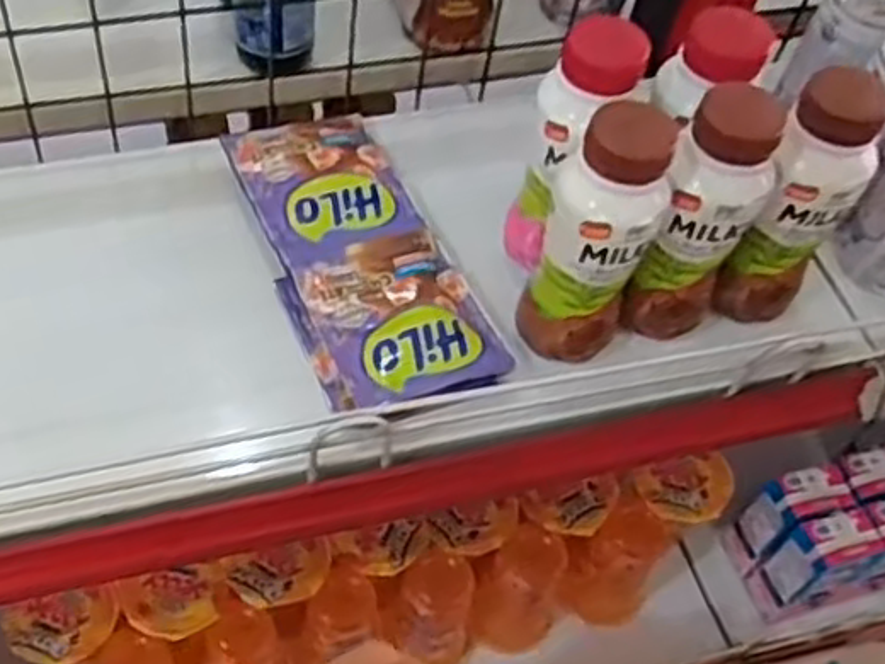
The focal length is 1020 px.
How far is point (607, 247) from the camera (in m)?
0.470
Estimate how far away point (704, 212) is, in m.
0.483
